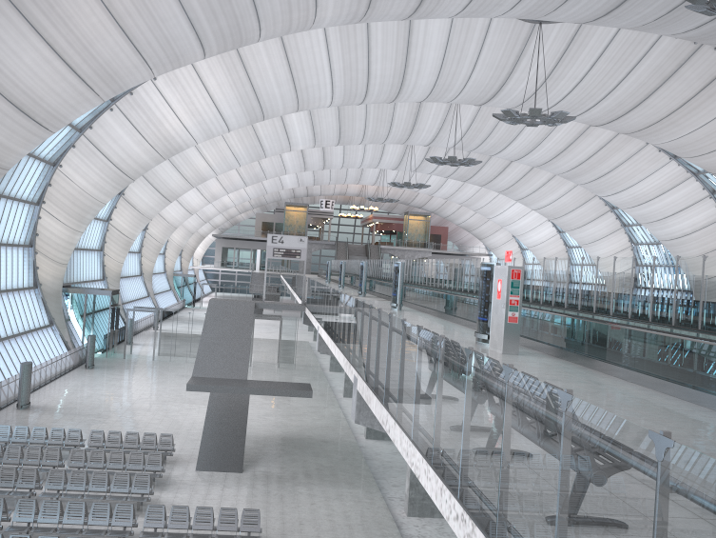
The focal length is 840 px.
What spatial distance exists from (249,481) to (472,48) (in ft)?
89.7

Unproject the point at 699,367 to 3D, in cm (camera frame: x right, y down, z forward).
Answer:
(482, 138, 1204)

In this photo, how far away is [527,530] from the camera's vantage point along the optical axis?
4406mm

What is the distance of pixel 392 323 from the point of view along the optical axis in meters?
9.54

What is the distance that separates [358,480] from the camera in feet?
85.6

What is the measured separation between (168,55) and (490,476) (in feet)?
87.4

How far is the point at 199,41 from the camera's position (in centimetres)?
2904

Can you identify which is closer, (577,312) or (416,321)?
(577,312)

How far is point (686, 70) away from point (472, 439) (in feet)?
143

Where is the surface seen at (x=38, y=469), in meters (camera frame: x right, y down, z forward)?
(-8.76, 5.50, 23.00)

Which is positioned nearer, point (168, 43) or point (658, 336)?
point (658, 336)

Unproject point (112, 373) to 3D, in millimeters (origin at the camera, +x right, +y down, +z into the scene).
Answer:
(-13011, 5545, 44527)

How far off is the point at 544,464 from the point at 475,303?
2095cm

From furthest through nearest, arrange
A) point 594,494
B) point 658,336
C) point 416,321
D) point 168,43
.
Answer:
point 168,43 > point 416,321 > point 658,336 > point 594,494

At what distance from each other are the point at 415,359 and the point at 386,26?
119 ft

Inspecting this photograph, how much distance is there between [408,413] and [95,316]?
150ft

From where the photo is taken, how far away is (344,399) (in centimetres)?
4225

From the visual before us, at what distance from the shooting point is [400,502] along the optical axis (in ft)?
79.9

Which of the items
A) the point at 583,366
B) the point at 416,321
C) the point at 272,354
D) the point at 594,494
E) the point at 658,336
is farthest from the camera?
the point at 272,354

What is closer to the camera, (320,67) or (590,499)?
(590,499)

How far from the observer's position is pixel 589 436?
3.67 m

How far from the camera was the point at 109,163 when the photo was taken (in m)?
44.7

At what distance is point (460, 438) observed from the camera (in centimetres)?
597
